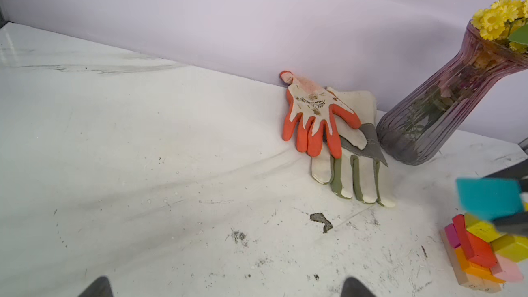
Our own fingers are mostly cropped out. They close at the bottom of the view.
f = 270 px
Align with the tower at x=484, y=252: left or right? right
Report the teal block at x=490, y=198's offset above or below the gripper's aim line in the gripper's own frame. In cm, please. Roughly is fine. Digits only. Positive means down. 6
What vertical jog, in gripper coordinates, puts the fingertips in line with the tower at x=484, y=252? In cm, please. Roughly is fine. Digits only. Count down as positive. 19
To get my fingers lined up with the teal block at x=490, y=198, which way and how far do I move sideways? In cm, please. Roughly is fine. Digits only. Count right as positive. 22
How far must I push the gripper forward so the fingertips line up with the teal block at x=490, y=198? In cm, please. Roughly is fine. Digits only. 12
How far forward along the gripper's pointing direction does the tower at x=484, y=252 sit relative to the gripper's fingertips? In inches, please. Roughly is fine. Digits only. 7
